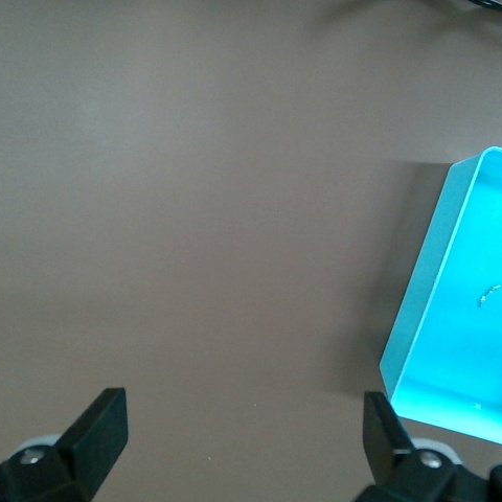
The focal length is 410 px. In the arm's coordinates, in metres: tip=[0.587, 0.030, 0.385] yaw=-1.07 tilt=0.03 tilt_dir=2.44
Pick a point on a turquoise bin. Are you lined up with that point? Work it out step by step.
Turquoise bin: pixel (430, 282)
Where the gripper would land: (273, 259)
Error right in the picture: about 0.186 m
Error up in the picture: about -0.018 m
Picture right, in the arm's axes = (cos(yaw), sin(yaw)) = (cos(-1.07), sin(-1.07)) = (0.480, -0.877)
Picture up, in the arm's axes = (-sin(yaw), cos(yaw)) = (0.877, 0.480)
Move = error right * picture right + error up * picture up = 0.186 * (0.480, -0.877) + (-0.018) * (0.877, 0.480) = (0.073, -0.172) m
New position = tip + move = (0.587, 0.030) + (0.073, -0.172) = (0.660, -0.142) m
Length of the move = sqrt(0.073^2 + (-0.172)^2) = 0.187 m
Lined up (within 0.02 m)? 0.187 >= 0.02, so no
